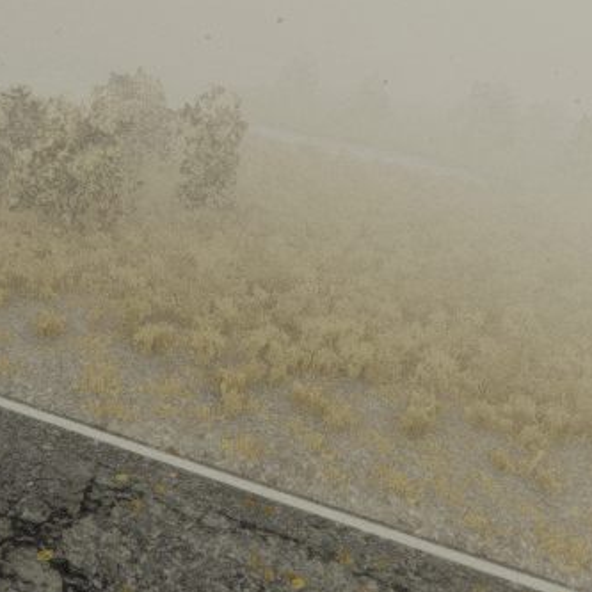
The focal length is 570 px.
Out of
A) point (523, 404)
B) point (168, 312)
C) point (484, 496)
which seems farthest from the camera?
point (168, 312)

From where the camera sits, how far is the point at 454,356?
1050 cm

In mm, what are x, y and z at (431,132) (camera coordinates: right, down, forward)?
(6957, -8514, 31711)

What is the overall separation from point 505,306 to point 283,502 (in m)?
8.68

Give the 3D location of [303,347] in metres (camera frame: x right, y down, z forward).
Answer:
(0.09, 0.92, 9.89)

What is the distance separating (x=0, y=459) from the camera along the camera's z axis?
6.08 metres

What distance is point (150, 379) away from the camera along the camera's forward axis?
823cm

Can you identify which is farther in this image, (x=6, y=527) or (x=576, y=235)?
(x=576, y=235)

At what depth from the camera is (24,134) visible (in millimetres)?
13145

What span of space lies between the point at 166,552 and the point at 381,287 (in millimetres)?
8375

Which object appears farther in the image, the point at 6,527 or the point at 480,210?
the point at 480,210

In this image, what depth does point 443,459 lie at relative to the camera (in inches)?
312

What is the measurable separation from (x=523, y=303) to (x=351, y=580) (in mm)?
8888

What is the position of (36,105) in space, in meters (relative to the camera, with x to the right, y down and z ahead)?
(-6.43, -4.67, 13.79)

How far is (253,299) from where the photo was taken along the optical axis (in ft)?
36.5

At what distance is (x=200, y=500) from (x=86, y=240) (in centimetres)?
748

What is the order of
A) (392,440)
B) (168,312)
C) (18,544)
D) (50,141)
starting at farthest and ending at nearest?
1. (50,141)
2. (168,312)
3. (392,440)
4. (18,544)

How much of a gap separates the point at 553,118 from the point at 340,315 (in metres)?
27.5

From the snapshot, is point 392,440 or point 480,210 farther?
point 480,210

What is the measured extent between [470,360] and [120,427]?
6.14m
